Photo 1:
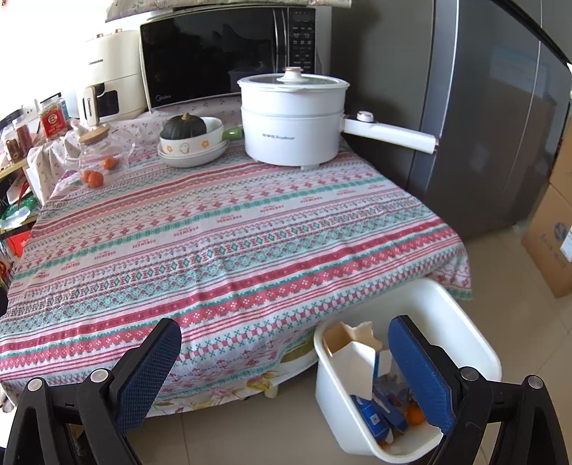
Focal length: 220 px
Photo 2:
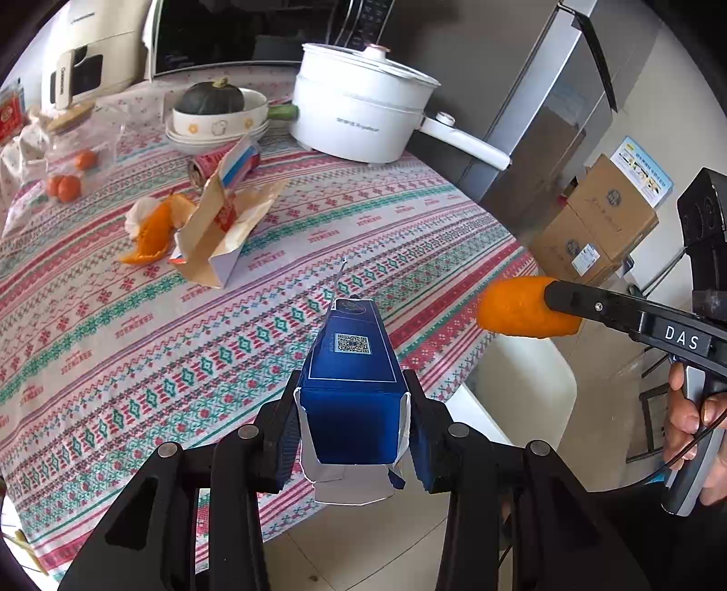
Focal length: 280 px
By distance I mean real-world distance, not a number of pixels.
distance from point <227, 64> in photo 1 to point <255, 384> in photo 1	29.4 inches
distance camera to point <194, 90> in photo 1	21.2 inches
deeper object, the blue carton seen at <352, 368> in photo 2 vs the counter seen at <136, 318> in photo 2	the counter
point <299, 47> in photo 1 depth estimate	20.5 inches
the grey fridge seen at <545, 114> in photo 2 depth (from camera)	14.7 inches
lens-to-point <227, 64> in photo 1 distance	20.5 inches
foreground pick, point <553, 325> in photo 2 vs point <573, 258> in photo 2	point <553, 325> in photo 2
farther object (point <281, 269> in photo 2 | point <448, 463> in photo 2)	point <281, 269> in photo 2
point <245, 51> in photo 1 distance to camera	20.0 inches
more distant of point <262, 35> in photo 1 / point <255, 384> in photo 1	point <262, 35> in photo 1
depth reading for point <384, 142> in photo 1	22.3 inches
